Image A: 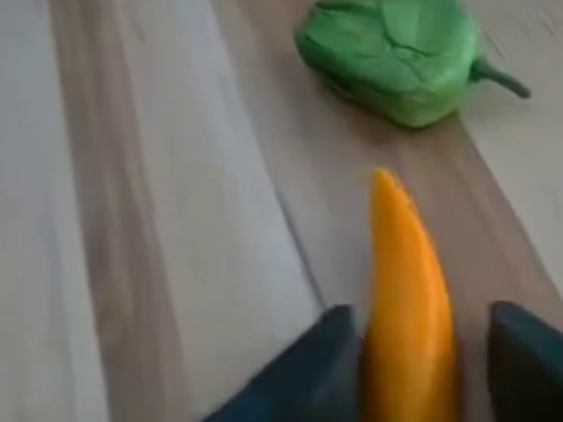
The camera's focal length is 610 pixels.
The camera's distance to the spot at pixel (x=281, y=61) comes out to 0.142 metres.
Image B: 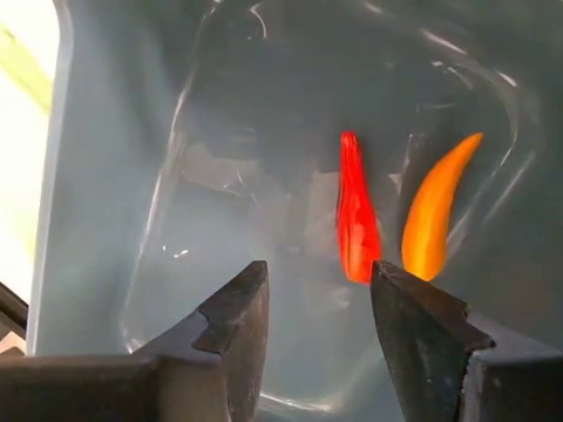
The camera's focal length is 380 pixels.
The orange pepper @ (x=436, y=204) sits 0.127 metres from the camera.
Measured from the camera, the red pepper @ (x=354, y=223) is 0.128 metres away.
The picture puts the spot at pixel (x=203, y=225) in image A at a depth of 0.127 metres.
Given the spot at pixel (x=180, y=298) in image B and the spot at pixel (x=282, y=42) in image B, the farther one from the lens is the spot at pixel (x=180, y=298) in image B.
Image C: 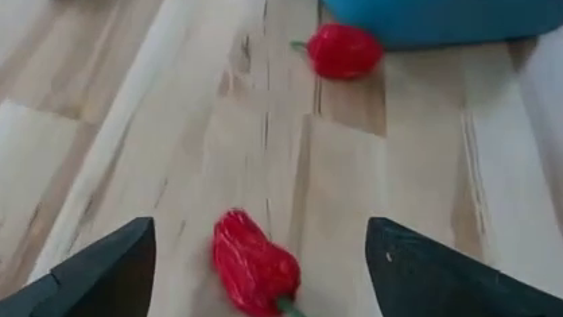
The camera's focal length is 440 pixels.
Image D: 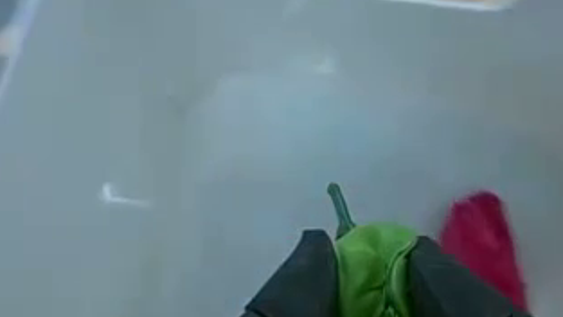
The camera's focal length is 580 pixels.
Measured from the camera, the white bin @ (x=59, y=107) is 0.131 metres away.
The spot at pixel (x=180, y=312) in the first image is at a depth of 0.119 metres.
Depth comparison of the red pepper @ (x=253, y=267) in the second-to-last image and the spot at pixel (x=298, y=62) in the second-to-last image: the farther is the spot at pixel (x=298, y=62) in the second-to-last image.
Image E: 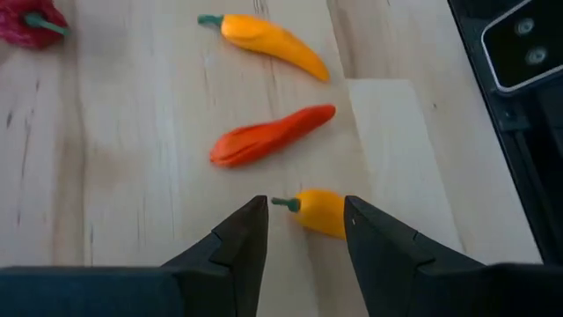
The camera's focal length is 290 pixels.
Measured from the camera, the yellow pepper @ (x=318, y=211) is 0.119 metres away.
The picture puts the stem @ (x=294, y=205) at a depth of 0.120 metres.
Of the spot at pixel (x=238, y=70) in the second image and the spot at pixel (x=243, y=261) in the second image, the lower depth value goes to the spot at pixel (x=238, y=70) in the second image.
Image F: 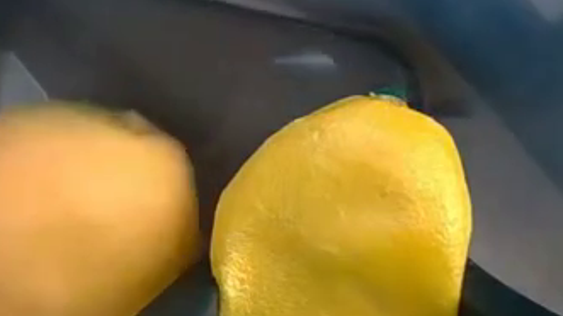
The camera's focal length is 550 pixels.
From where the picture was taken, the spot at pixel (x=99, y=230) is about 0.091 metres away.
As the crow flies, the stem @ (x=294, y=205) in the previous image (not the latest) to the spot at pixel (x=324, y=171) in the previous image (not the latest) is 0.025 metres.
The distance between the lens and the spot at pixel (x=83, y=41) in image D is 0.137 metres.
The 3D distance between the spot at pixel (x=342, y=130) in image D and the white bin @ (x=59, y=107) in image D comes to 0.085 metres.
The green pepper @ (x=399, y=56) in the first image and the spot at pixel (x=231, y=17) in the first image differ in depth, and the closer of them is the green pepper @ (x=399, y=56) in the first image.
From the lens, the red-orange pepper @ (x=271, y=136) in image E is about 0.121 metres away.
